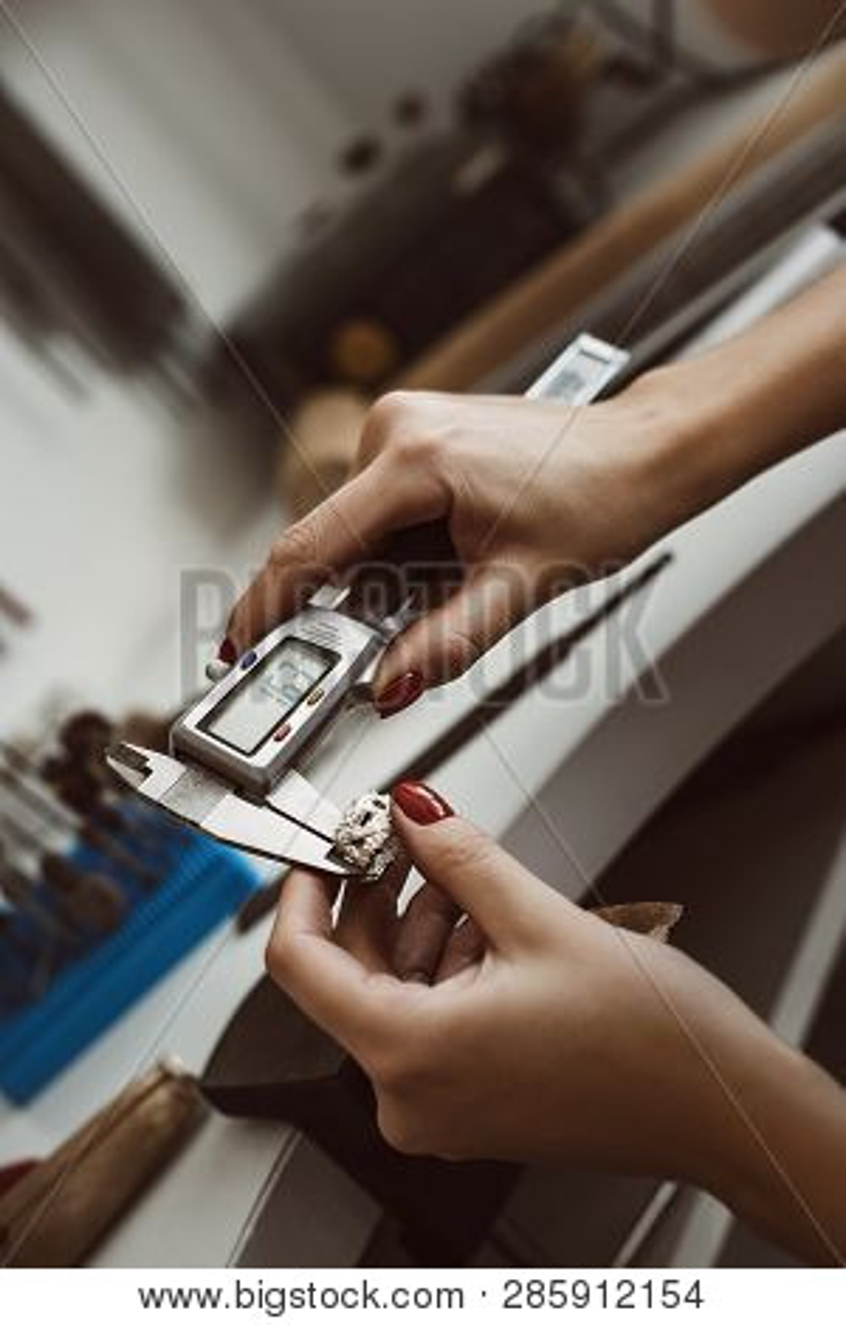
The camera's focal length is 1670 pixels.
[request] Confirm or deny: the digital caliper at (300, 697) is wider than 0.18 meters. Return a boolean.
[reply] False
